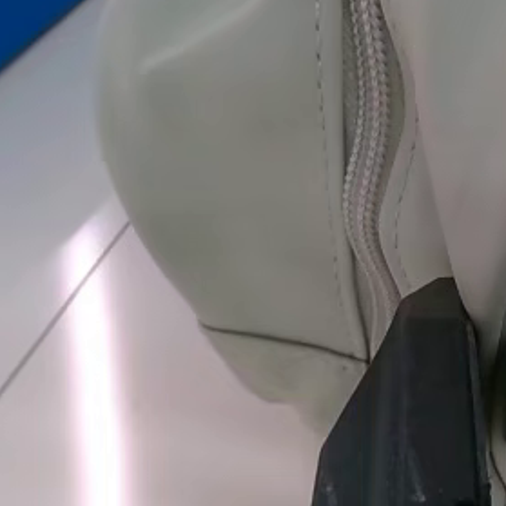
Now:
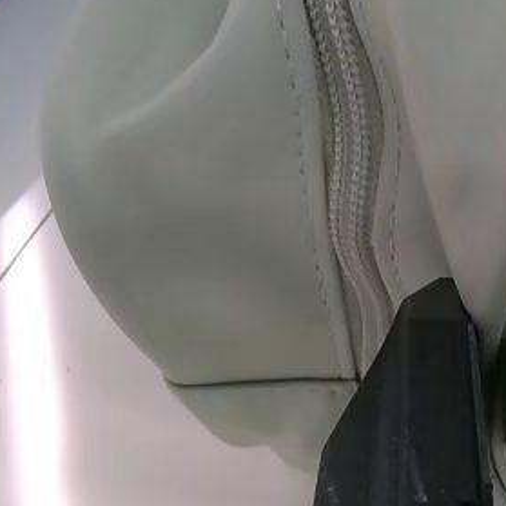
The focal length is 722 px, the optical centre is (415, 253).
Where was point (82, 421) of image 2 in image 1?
[155, 455]
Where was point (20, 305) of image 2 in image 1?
[89, 331]
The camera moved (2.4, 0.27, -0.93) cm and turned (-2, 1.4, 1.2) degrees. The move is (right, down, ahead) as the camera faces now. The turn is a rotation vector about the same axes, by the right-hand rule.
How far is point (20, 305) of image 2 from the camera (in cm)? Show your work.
Match in image 1: (89, 331)
Lens distortion: small
Without the rotation = (89, 331) rotated by (2, -1.4, -1.2) degrees = (70, 313)
Shift in x = 70 - 20 = 50 px
Pixels from centre = 70 - 415 = -345 px
Depth = (focal length × move right - pixels from centre × move ahead) / shift = (722 × 2.4 - (-345) × (-0.93)) / 50 = (1732.8 - 320.85) / 50 = 1411.95 / 50 = 28.2 cm
